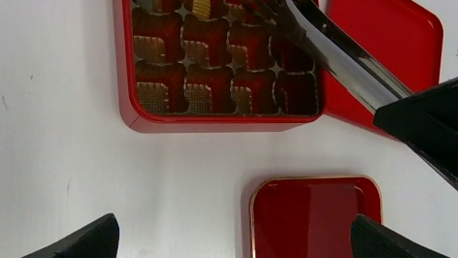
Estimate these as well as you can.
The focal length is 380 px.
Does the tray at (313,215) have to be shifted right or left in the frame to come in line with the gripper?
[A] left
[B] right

[A]

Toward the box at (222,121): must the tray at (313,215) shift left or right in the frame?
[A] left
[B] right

[A]

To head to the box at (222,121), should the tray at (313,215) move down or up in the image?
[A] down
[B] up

[B]

